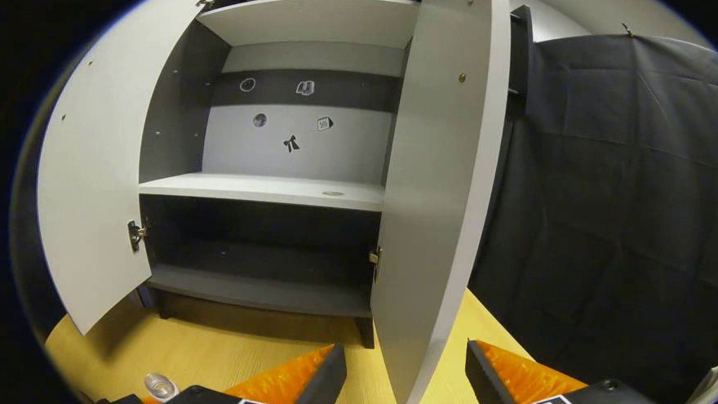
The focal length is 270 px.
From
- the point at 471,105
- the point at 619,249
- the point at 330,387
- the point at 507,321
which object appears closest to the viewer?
the point at 330,387

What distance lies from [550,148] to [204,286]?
1181mm

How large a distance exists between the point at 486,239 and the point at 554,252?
1.167 ft

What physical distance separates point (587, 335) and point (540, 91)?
110.5 centimetres

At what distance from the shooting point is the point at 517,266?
87.4 cm

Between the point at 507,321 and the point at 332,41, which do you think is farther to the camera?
the point at 507,321

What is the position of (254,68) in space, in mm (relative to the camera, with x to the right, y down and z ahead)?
(-284, -396, 556)

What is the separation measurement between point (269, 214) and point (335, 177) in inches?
8.29

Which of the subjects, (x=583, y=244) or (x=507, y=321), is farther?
(x=507, y=321)

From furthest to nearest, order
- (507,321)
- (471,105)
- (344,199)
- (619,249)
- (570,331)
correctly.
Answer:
(507,321) > (570,331) > (619,249) > (344,199) > (471,105)

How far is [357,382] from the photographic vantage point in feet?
1.27

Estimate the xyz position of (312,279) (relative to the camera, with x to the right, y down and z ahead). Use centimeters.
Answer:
(-10.7, 18.9, 54.6)

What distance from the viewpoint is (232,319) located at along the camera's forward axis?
0.53 meters

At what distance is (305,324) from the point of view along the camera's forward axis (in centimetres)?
55.3

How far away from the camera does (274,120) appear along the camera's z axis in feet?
1.93

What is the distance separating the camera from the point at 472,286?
1092mm

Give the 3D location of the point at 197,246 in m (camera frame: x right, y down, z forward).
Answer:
(-0.450, 0.120, 0.609)

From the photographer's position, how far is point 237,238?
67.6 cm

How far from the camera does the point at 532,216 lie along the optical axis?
84.3cm

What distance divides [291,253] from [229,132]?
0.39 m

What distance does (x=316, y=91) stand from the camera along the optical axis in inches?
22.83

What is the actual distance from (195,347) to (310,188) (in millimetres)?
482

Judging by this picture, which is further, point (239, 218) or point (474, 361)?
point (239, 218)
